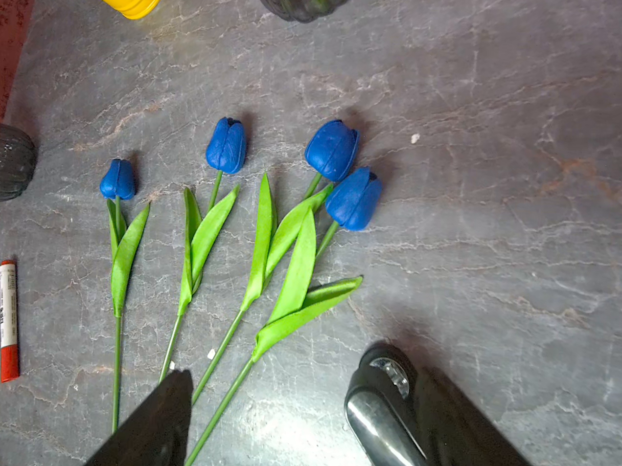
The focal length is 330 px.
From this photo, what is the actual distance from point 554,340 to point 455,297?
5.5cm

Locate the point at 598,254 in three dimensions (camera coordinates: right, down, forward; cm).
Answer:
(16.5, 1.0, 19.8)

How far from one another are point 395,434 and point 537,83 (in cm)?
21.9

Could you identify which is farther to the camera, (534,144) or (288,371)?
(288,371)

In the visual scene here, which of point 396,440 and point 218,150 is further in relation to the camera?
point 218,150

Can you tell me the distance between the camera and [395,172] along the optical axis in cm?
24.8

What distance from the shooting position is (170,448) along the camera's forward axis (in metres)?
0.088

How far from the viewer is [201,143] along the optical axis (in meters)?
0.329

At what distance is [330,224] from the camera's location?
0.266 meters

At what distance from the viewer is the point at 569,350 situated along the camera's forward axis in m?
0.200

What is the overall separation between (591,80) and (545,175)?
2.41 inches

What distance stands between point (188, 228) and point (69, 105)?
0.305m

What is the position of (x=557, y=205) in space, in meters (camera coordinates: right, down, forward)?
(0.150, -0.016, 0.207)

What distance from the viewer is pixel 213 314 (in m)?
0.303

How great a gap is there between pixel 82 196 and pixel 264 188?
0.278m

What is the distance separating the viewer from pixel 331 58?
0.913ft

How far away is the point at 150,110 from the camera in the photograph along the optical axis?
367 millimetres

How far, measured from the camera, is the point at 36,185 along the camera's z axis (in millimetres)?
447

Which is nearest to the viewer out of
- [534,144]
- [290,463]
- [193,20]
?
[534,144]

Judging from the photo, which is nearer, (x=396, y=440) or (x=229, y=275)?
(x=396, y=440)

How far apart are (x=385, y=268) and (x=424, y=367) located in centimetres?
6.4

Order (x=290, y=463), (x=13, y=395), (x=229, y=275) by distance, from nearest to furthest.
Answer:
(x=290, y=463) → (x=229, y=275) → (x=13, y=395)

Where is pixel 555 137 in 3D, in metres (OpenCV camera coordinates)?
(0.154, -0.057, 0.210)
